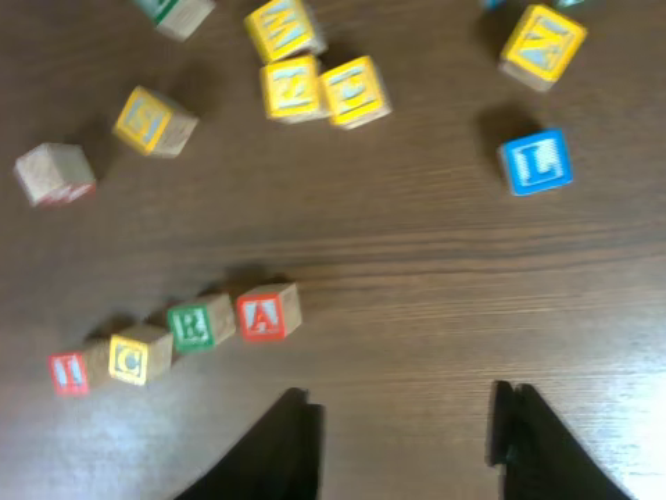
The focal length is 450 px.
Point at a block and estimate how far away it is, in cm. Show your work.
Position in the image: (548, 35)
Edges: (513, 32), (568, 63)
Apparent size = √((568 - 513)² + (63 - 32)²) = 63 px
True size ≈ 3.4 cm
Depth = focal length × true size / apparent size = 450 × 3.4 / 63 = 24.3 cm
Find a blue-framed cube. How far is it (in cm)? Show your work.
Position in the image: (537, 165)
Edges: (505, 171), (568, 154)
Apparent size = √((568 - 505)² + (171 - 154)²) = 65 px
True size ≈ 3.5 cm
Depth = focal length × true size / apparent size = 450 × 3.5 / 65 = 24.2 cm
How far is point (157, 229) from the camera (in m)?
0.333
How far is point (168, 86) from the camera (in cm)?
31.5
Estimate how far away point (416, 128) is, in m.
0.289
